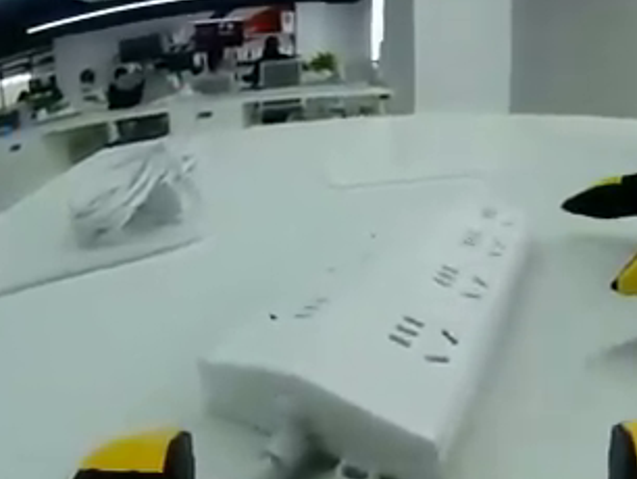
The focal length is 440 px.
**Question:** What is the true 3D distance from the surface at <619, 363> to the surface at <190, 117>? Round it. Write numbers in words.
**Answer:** Seven feet.

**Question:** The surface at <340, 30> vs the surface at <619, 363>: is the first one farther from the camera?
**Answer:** Yes.

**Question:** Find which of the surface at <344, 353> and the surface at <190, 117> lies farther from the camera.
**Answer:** The surface at <190, 117>.

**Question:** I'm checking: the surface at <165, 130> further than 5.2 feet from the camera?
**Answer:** Yes.

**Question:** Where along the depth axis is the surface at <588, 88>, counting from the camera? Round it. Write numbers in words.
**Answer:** Nine feet.

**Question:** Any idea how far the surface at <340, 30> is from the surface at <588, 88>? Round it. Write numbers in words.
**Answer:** Eleven feet.

